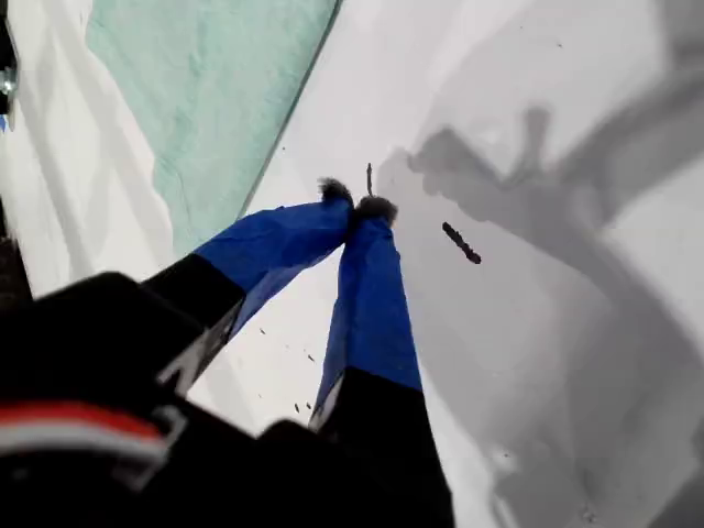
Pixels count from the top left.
The spot at (361, 63) sits 17.1 cm from the camera.
The z-distance from the camera to the spot at (564, 41) is 12.6 cm.
The camera is separated from the spot at (534, 89) by 13.3 cm.
Of the two, the spot at (427, 193) and the spot at (598, 443), the one nearest the camera is the spot at (598, 443).
Measured from the camera, the spot at (509, 72) is 13.7 cm away.
In camera coordinates, the spot at (649, 131) has a depth of 11.8 cm.
